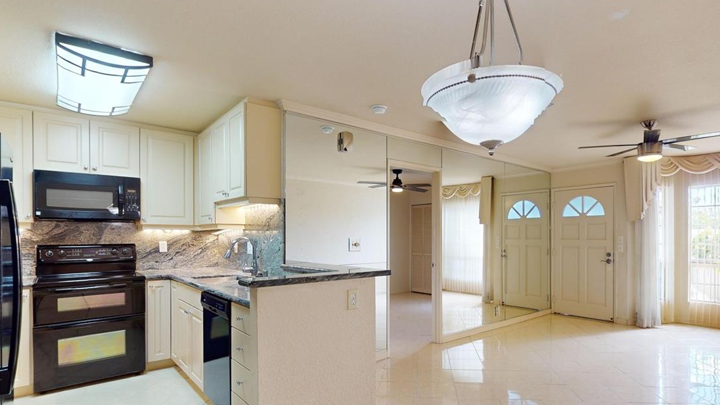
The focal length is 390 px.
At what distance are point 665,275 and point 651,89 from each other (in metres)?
3.70

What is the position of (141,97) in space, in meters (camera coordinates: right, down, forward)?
(-1.68, -0.80, 3.36)

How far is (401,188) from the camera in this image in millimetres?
5456

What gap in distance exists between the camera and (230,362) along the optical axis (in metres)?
2.41

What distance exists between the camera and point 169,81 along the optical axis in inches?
119

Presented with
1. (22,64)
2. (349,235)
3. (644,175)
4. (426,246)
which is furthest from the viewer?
(426,246)

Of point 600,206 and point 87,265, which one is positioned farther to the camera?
point 600,206

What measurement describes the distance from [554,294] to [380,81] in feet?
16.1

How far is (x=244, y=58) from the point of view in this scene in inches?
103

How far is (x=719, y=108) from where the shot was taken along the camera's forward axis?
3132mm

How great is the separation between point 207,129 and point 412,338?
3.22 m

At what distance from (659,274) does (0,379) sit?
21.9 feet

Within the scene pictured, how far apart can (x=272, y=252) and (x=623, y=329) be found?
15.6ft

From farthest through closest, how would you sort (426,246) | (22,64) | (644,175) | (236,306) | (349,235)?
(426,246) > (644,175) > (349,235) > (22,64) > (236,306)

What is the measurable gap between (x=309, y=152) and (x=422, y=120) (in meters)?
1.12

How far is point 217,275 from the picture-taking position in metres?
3.79

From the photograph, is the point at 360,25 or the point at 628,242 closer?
the point at 360,25

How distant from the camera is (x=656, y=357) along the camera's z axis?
3638 mm

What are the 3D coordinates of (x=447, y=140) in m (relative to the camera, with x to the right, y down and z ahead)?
(1.03, -0.70, 4.47)

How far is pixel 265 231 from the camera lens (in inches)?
145

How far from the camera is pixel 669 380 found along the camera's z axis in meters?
3.03

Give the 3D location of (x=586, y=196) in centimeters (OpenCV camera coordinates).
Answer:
(353, -9, 571)

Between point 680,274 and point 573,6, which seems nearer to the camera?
point 573,6
